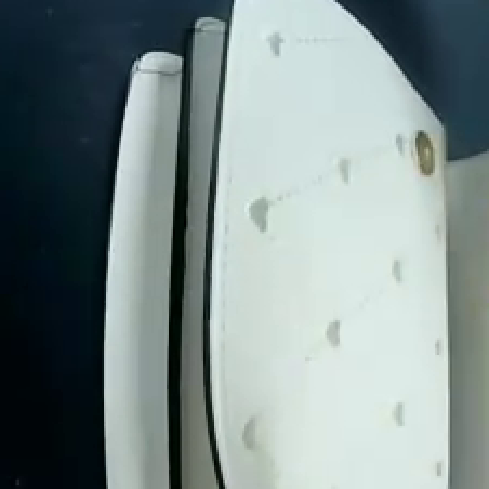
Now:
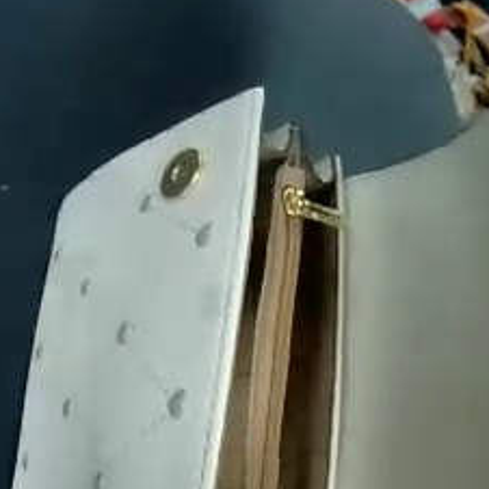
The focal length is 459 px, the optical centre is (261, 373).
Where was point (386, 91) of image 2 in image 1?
[462, 5]
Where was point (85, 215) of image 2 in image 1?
hidden
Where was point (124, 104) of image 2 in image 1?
hidden
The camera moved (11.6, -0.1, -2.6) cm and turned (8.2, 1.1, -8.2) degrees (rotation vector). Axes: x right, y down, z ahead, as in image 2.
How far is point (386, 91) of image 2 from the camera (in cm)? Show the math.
Match in image 1: (462, 5)
Lens distortion: too large to triangulate
Depth ~ 39.8 cm
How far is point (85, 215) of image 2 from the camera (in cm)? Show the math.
Match in image 1: hidden, so can't triangulate
Depth ~ 18.5 cm
